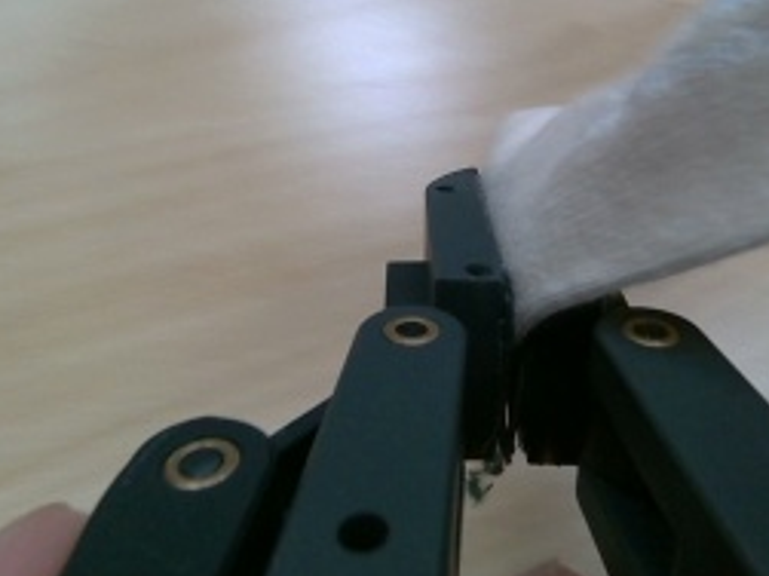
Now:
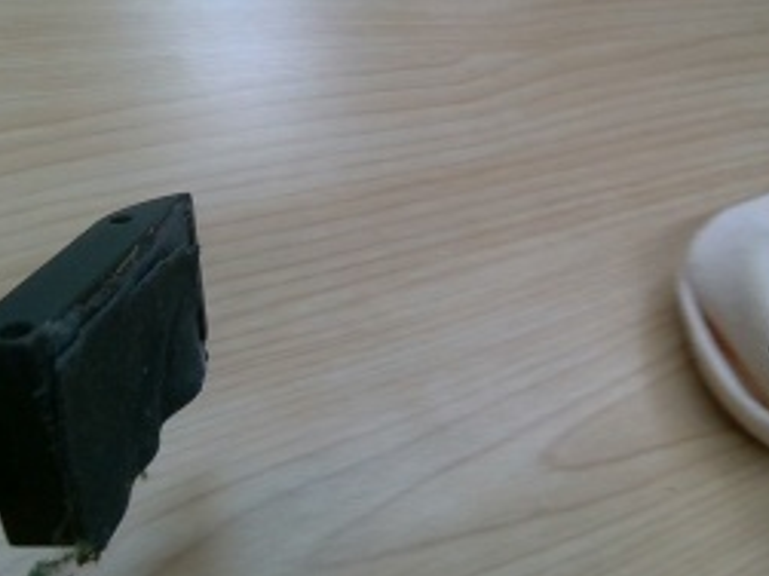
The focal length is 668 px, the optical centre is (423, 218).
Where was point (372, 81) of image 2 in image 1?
hidden
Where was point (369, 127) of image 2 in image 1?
hidden
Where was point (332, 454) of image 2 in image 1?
out of view
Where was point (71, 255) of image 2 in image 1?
on the gripper
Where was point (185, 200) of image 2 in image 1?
on the gripper
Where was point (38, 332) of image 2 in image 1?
on the gripper
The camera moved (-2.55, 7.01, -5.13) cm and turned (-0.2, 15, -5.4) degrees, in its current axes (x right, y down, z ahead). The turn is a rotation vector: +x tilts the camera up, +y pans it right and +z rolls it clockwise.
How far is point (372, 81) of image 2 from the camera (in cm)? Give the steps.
Same point in image 1: hidden, so can't triangulate
Depth: about 20.7 cm
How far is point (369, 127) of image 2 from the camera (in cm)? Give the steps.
Same point in image 1: hidden, so can't triangulate
Depth: about 19.2 cm
